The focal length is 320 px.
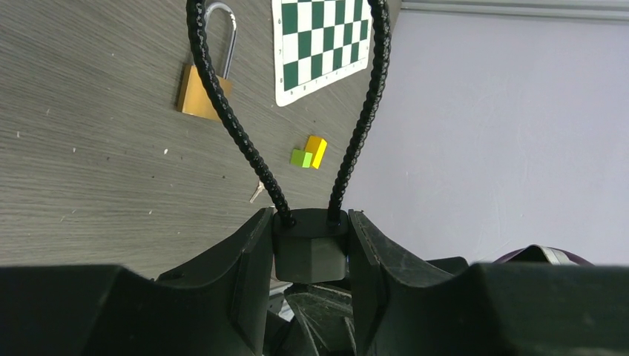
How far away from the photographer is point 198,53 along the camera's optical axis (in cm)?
9.8

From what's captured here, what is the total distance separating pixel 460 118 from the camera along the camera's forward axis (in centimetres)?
74.2

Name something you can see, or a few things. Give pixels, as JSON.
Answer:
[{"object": "black braided cord", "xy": [222, 104]}]

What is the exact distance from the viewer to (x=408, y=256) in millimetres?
90

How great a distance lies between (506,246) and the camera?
0.672 m

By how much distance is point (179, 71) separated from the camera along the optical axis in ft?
0.985

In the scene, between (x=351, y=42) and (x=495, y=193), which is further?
(x=495, y=193)

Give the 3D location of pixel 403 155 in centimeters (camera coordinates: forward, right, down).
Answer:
(78.1, 21.8, -5.7)

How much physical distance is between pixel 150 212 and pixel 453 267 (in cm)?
27.5

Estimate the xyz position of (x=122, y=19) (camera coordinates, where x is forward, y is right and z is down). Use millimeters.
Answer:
(244, -148, -122)

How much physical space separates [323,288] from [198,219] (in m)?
0.261

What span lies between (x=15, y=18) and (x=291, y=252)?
0.733 ft

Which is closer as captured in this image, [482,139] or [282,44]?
[282,44]

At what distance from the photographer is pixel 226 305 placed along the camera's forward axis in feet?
0.226

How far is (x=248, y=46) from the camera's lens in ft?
1.213

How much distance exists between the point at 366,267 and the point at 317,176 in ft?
1.795

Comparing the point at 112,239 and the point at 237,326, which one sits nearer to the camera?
the point at 237,326

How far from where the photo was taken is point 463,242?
70.6 cm
